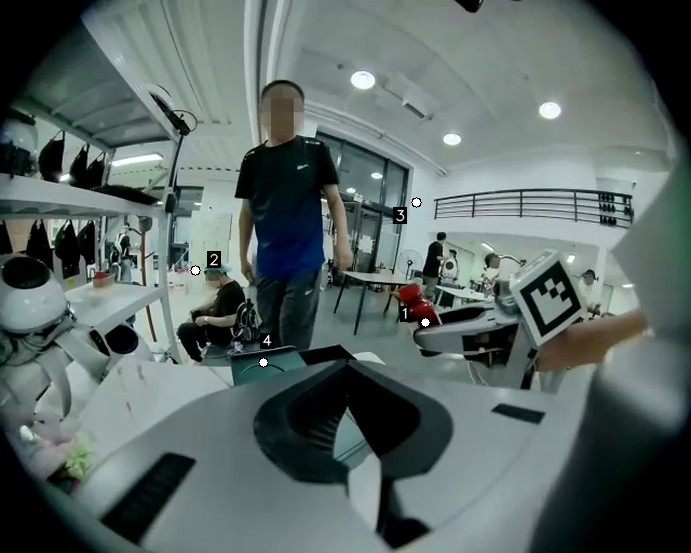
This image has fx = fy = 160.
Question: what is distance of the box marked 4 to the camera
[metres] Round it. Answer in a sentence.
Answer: The box marked 4 lies at roughly 0.3m from the camera.

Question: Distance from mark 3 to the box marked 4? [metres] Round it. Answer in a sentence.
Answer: The straight-line distance between the box marked 4 and mark 3 is 6.5m.

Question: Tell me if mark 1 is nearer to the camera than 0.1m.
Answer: No

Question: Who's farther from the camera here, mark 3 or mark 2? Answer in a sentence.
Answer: Of the pair mark 3 and mark 2, the one farther out is mark 3.

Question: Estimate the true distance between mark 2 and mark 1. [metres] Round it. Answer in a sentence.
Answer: Mark 1 lies at a distance from mark 2 of about 4.5m.

